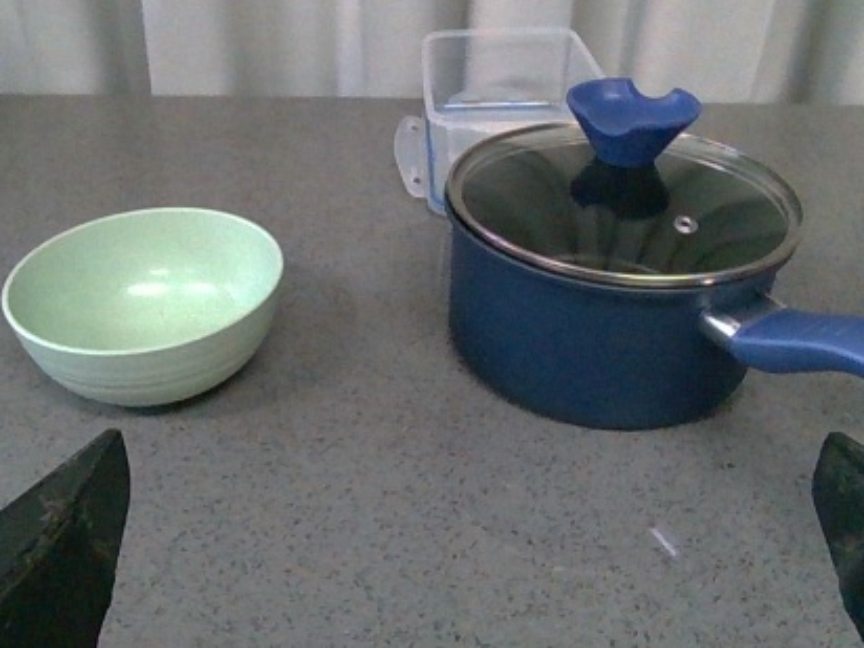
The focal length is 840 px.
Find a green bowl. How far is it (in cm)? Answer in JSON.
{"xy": [141, 307], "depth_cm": 46.2}
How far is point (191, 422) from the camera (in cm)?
40.0
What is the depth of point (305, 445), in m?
0.39
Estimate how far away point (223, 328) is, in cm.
37.0
